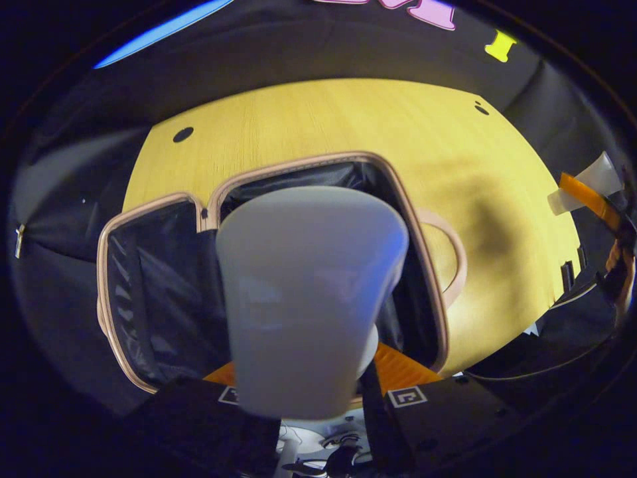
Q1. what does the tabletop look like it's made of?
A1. Light wood or wood-look laminate

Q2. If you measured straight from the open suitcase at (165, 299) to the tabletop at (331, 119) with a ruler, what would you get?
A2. About 431 millimetres

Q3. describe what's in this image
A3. A fisheye wrist view shows a pale, cup-like object at the gripper in front of an open case with pink trim and a black lining, on a yellowish table.

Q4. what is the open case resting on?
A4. The open case is on the yellowish table.

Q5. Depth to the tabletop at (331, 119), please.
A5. About 343 millimetres

